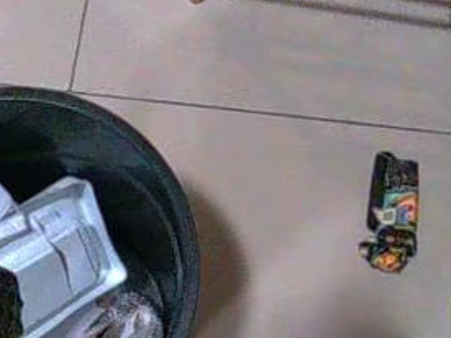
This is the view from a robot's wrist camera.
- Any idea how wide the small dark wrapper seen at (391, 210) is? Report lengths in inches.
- 2.0 inches
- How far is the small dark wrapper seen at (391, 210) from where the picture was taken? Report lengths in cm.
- 66.7 centimeters
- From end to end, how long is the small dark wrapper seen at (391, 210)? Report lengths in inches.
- 4.7 inches
